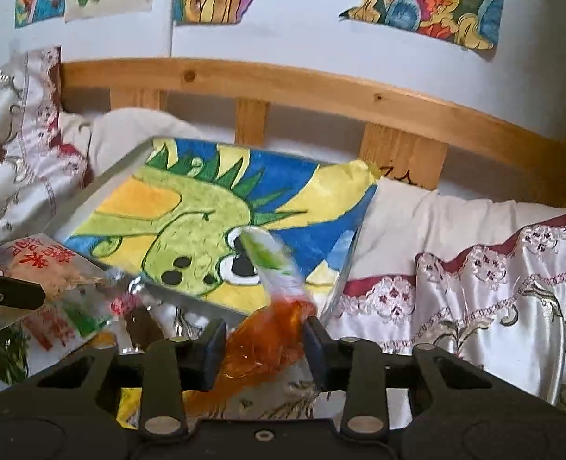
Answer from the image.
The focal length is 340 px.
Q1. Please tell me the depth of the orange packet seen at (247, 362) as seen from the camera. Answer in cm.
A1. 12.7 centimeters

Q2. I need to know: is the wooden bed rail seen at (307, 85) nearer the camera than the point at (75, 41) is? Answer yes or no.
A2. Yes

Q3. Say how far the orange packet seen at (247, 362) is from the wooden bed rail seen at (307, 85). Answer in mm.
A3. 404 millimeters

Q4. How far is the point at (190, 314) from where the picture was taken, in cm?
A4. 30.5 centimeters

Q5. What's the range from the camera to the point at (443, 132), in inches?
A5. 16.2 inches

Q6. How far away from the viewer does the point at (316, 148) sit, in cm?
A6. 50.1 centimeters

